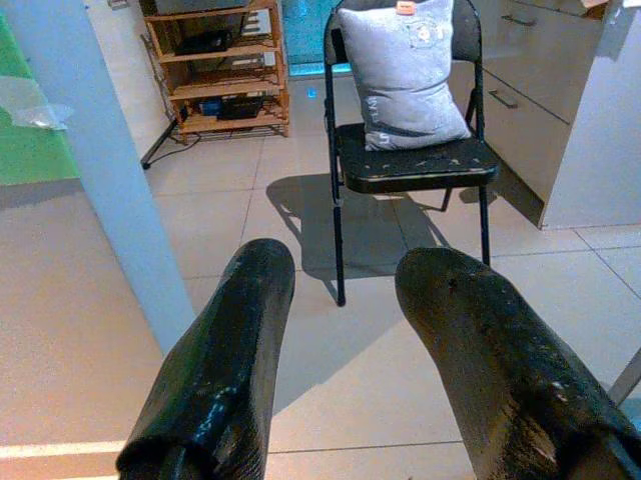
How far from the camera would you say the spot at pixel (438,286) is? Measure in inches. About 3.3 in.
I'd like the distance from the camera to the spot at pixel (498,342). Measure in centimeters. About 6.4 cm.
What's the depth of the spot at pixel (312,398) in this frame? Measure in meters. About 0.858 m.
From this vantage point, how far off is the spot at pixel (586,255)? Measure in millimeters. About 1120 mm.
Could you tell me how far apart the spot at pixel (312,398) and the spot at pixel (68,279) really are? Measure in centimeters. About 54.8 cm.
